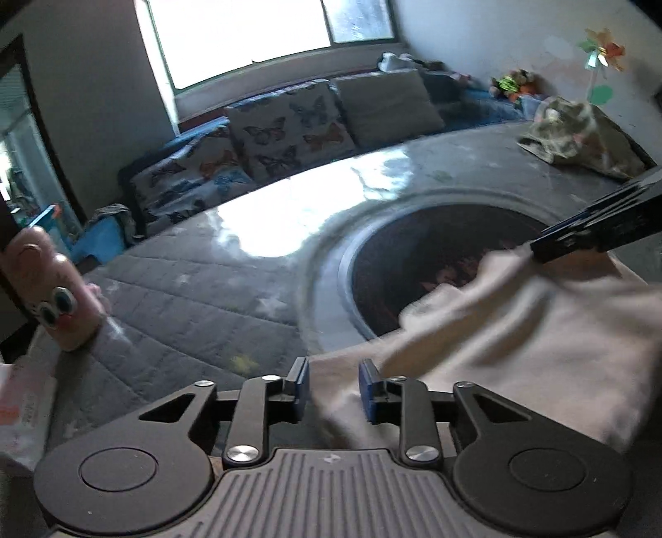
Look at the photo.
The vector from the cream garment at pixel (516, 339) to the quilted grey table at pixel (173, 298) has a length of 12.6 in.
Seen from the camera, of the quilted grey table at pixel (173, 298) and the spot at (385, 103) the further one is the spot at (385, 103).
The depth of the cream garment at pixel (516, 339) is 6.7 in.
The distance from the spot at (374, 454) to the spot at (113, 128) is 80.4 in.
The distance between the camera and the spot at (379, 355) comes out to 7.0 in.
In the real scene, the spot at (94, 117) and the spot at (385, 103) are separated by 69.9 in, point to point.
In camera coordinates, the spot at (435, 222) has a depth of 12.2 in.
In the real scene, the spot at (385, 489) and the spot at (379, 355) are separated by 5.1 in, point to point.
